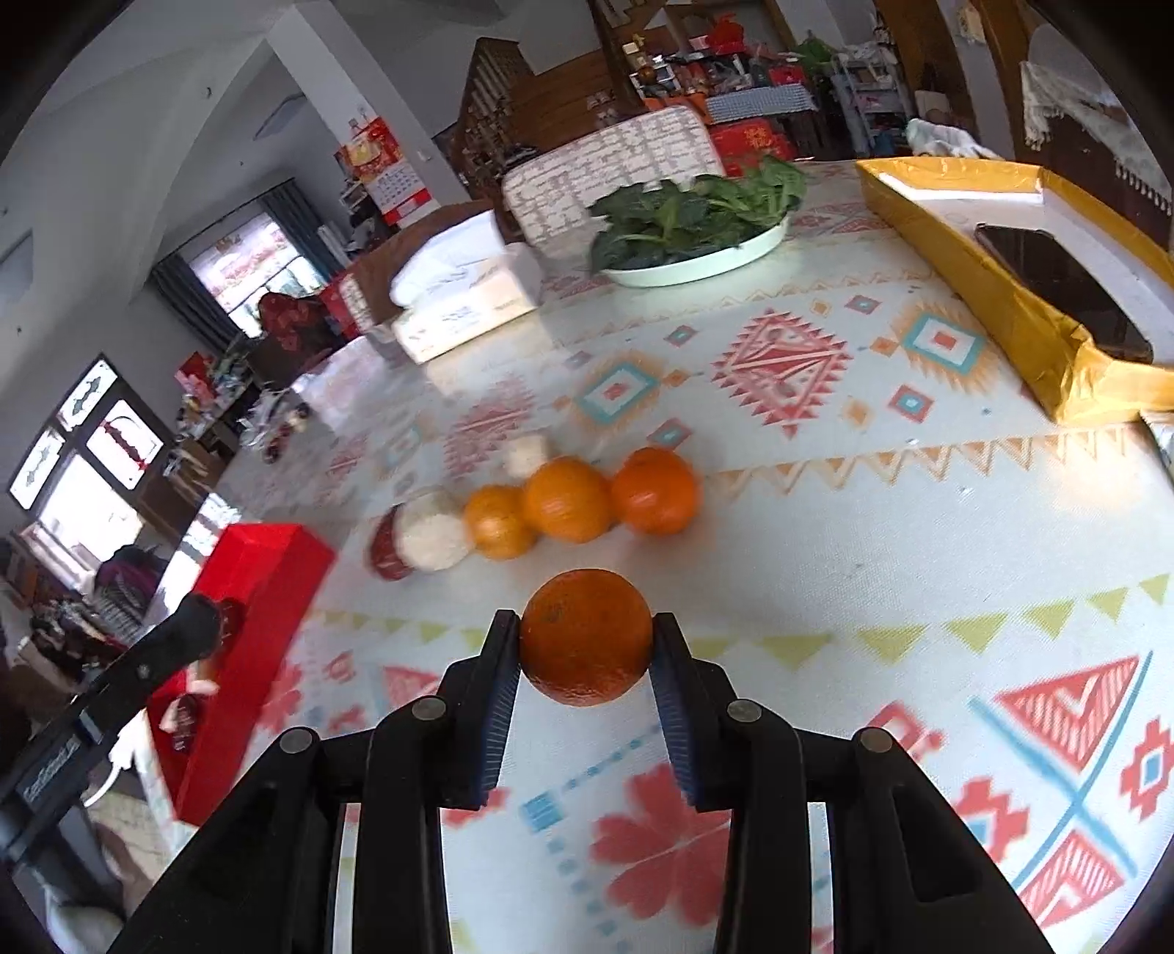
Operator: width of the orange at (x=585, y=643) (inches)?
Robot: 1.3
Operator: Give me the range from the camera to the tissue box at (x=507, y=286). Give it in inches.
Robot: 14.4
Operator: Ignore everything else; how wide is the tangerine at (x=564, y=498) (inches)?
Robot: 1.3
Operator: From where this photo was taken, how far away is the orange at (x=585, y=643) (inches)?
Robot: 4.0
